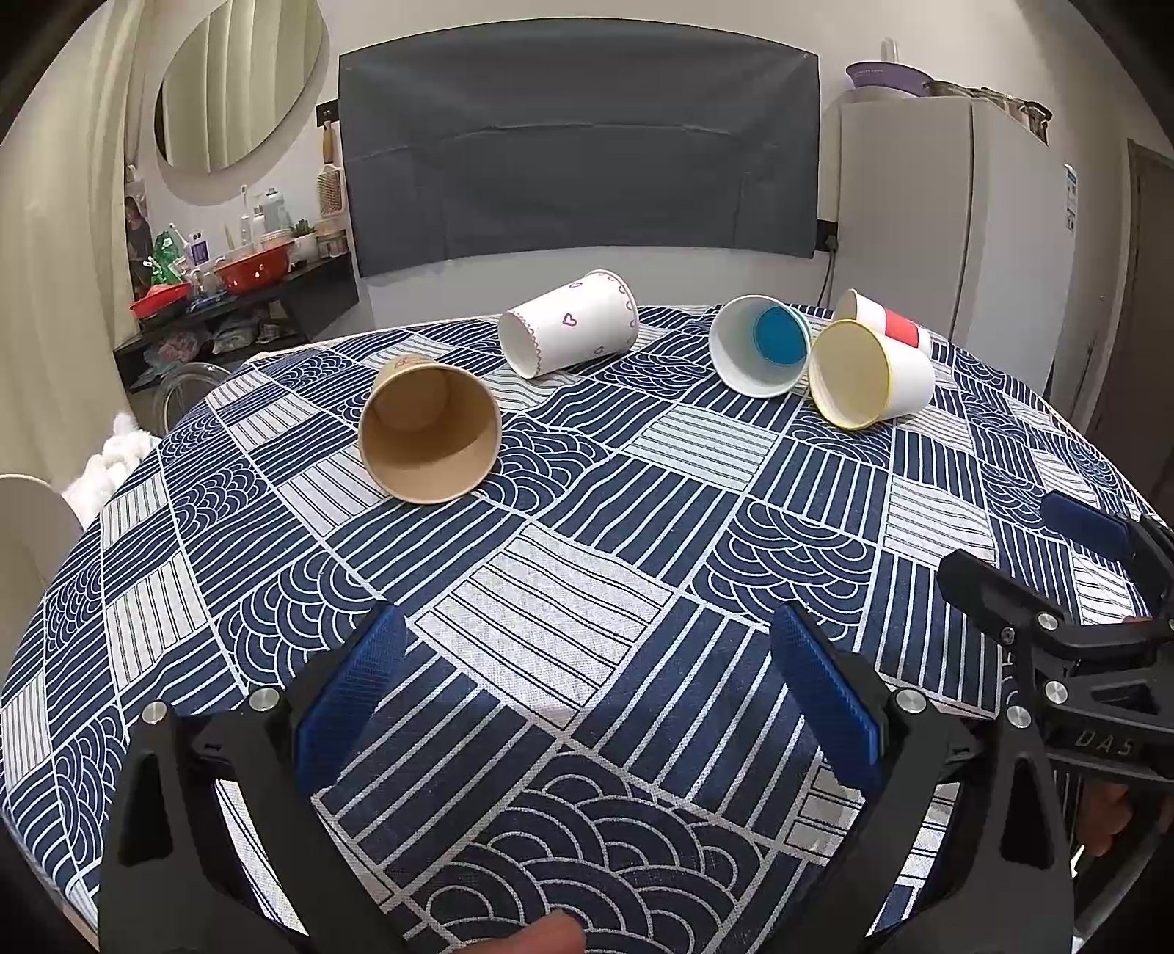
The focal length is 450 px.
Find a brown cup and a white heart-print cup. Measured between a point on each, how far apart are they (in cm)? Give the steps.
Brown cup: at (430, 438), depth ≈ 25.4 cm
White heart-print cup: at (569, 332), depth ≈ 30.9 cm
Gap across the image ≈ 11.2 cm
Depth gap = 30.9 - 25.4 = 5.5 cm
Straight-line distance = √(gap across the image² + depth gap²) = √(11.2² + 5.5²) = 12.5 cm
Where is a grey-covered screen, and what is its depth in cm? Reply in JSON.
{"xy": [579, 153], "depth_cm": 81.9}
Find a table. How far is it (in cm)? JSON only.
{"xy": [587, 557], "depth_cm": 18.8}
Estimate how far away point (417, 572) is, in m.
0.181
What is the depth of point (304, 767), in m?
0.054
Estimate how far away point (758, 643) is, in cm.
14.9
